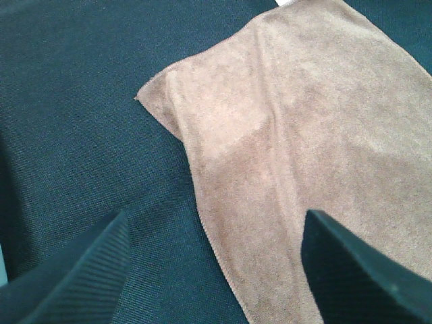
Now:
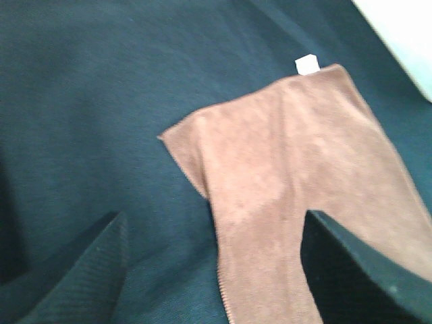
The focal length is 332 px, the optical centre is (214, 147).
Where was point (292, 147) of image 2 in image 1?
[274, 77]
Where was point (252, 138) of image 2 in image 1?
[229, 78]
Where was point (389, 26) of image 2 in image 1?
out of view
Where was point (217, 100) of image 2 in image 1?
[189, 54]
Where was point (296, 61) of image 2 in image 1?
out of view
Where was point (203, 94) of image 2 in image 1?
[175, 52]
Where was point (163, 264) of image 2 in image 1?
[143, 206]
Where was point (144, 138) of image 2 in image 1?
[120, 102]
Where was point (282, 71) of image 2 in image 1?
[258, 10]
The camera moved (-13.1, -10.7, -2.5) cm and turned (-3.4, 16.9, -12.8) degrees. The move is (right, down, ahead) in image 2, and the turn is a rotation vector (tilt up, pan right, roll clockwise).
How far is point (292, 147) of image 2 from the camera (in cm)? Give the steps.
Match in image 1: (274, 77)
Lens distortion: small
With the camera's turn undone = (274, 77) rotated by (3.4, -16.9, 12.8) degrees = (192, 62)
Disparity in x = 192 − 292 = -100 px
Pixels from centre = 192 − 214 = -22 px
Depth = (focal length × move right − pixels from centre × move ahead) ÷ disparity = (332 × (-13.1) − (-22) × (-2.5)) ÷ (-100) = (-4349.2 − 55) ÷ (-100) = -4404.2 ÷ (-100) = 44.0 cm
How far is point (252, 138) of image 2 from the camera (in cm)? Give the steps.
Match in image 1: (229, 78)
Lens distortion: small
With the camera's turn undone = (229, 78) rotated by (3.4, -16.9, 12.8) degrees = (148, 49)
Disparity in x = 148 − 252 = -104 px
Pixels from centre = 148 − 214 = -66 px
Depth = (focal length × move right − pixels from centre × move ahead) ÷ disparity = (332 × (-13.1) − (-66) × (-2.5)) ÷ (-104) = (-4349.2 − 165) ÷ (-104) = -4514.2 ÷ (-104) = 43.4 cm
